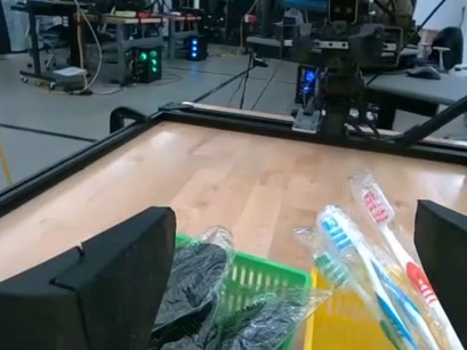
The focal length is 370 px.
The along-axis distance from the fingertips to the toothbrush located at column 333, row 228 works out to 152mm.
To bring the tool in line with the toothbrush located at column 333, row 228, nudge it right.
